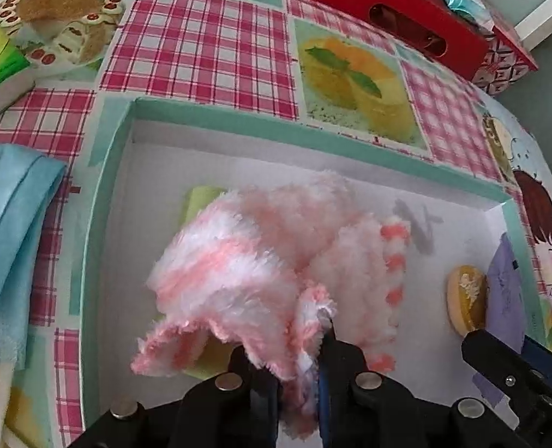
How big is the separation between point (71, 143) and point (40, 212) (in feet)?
0.153

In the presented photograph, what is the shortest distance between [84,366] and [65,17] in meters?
0.212

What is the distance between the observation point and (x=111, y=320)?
0.374ft

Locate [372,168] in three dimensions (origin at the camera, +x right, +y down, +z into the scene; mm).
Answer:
(56, -33, 189)

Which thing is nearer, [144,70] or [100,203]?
[100,203]

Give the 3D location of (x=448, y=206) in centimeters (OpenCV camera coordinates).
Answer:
(12.8, -1.3, 22.6)

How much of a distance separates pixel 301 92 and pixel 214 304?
0.162m

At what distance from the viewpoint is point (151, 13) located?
0.187 meters

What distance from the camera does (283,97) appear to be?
0.659ft

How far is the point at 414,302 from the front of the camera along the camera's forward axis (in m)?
0.179

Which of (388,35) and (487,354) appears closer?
(487,354)

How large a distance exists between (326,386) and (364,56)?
0.270 meters

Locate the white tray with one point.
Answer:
[119,239]

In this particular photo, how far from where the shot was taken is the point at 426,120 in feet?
0.869

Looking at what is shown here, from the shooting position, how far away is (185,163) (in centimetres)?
15.3

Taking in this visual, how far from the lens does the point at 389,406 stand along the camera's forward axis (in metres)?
0.065

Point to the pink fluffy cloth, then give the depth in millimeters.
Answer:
[272, 261], 108 millimeters

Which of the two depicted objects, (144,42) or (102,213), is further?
(144,42)

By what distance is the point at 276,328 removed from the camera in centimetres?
9.3
